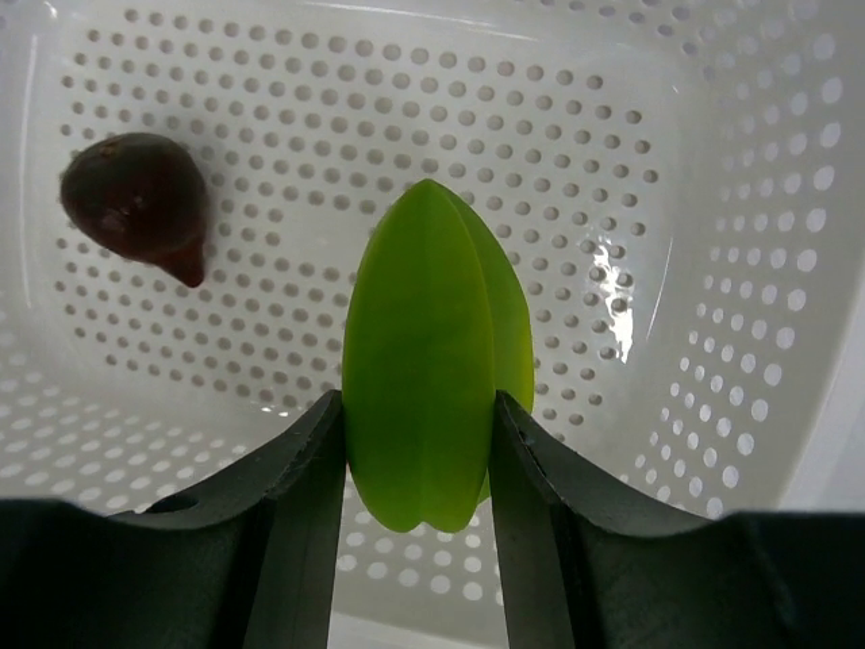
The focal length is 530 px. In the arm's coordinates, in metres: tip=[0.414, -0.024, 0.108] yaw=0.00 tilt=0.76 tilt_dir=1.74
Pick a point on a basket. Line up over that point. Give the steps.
Basket: pixel (650, 149)
Going straight down, the gripper lands at: (419, 400)
Error right in the image ≈ 0.079 m
Error up in the image ≈ 0.084 m
Image right, in the arm's axes = (cos(yaw), sin(yaw)) = (cos(0.00), sin(0.00)) = (1.000, 0.000)
Image up, in the arm's axes = (-sin(yaw), cos(yaw)) = (0.000, 1.000)
Move = error right * image right + error up * image up = 0.079 * (1.000, 0.000) + 0.084 * (0.000, 1.000) = (0.079, 0.084) m
Target = tip + move = (0.414, -0.024) + (0.079, 0.084) = (0.493, 0.060) m
Distance to move = sqrt(0.079^2 + 0.084^2) = 0.115 m
Lined up already (within 0.02 m)? 0.115 >= 0.02, so no
